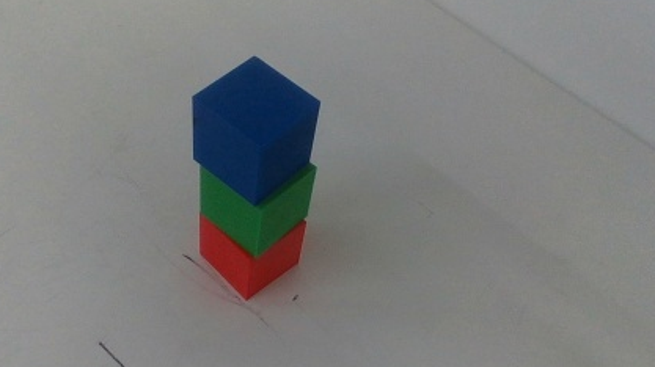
What would you say the width of the blue cube near (255,110) is? Reply in plain English. Answer: I'd estimate 7.3 centimetres.
